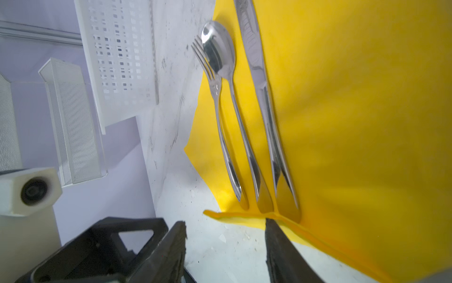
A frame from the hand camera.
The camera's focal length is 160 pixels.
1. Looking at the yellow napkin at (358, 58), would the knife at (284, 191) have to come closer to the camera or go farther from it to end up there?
closer
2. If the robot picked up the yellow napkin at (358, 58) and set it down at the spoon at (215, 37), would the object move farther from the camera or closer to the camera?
farther
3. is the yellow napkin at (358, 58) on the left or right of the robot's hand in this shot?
right
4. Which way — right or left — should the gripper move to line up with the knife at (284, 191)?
right
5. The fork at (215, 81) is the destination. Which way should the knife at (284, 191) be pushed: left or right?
left
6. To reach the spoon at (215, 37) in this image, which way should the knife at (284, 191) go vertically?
up
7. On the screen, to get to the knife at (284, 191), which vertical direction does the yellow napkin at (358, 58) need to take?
down
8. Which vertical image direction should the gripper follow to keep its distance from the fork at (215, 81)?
down
